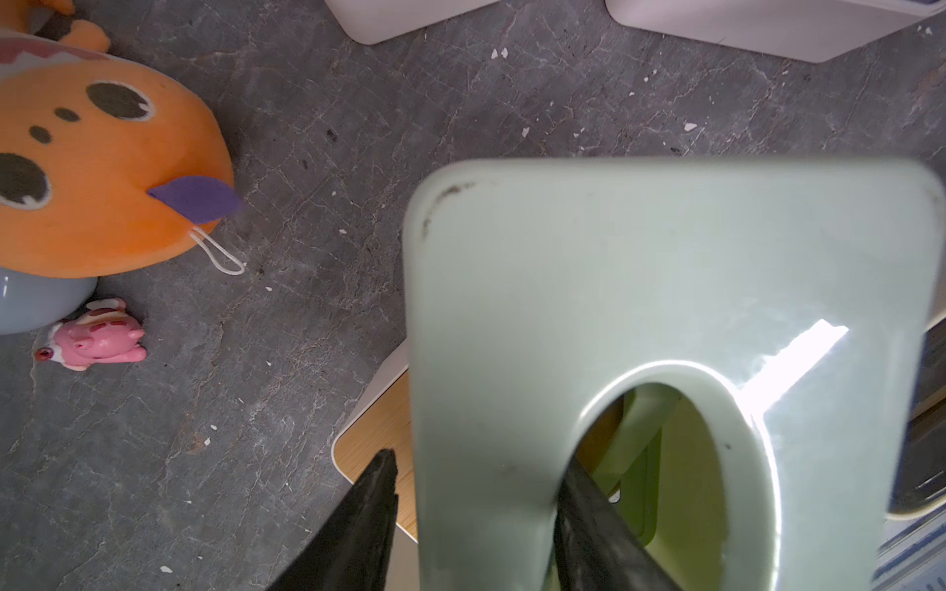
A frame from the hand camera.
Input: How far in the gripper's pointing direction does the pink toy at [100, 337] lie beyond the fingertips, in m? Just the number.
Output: 0.125
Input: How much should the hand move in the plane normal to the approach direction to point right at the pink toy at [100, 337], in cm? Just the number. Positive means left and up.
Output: [+25.6, -4.6]
